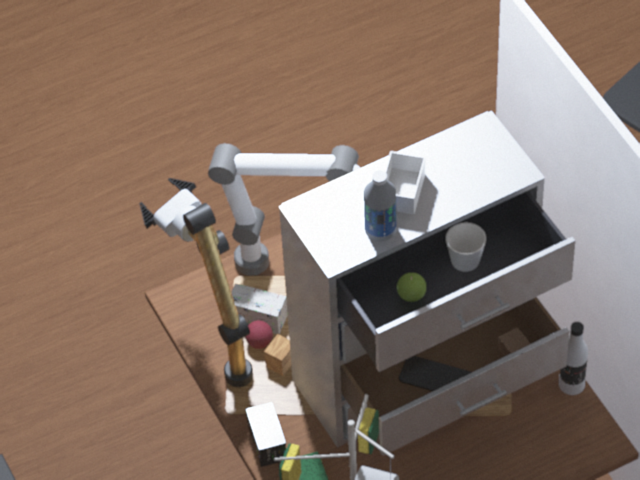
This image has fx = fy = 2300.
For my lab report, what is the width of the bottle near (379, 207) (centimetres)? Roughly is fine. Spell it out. Seven centimetres
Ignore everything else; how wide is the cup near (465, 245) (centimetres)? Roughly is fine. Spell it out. Eight centimetres
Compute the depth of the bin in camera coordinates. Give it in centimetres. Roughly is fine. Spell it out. Four hundred ninety centimetres
